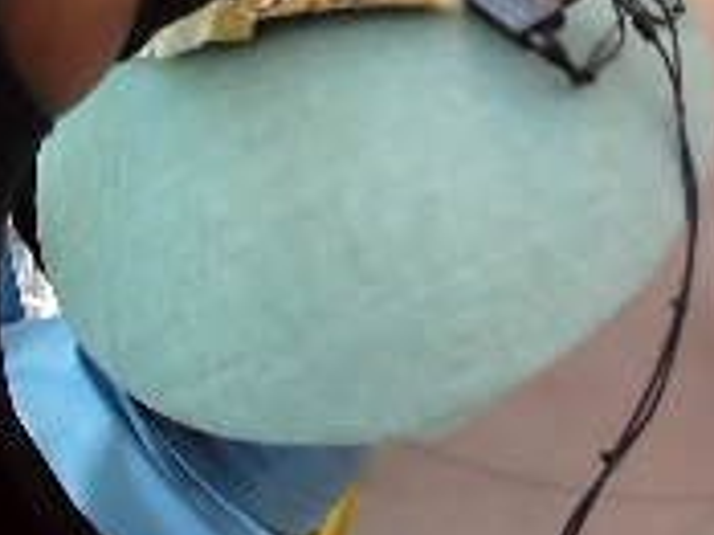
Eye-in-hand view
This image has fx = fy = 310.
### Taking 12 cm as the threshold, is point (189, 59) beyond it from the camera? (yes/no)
yes

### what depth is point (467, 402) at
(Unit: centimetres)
15.4

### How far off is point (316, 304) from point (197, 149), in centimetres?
14.1

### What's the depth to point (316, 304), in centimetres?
17.6

